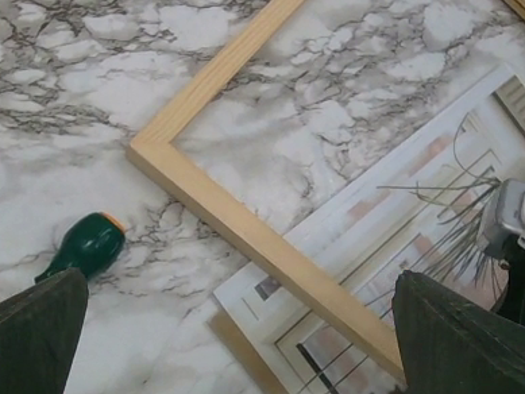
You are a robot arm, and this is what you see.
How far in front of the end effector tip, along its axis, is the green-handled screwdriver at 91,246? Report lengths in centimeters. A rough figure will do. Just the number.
11
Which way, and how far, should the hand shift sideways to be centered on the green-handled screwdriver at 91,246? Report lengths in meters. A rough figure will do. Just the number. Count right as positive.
-0.10
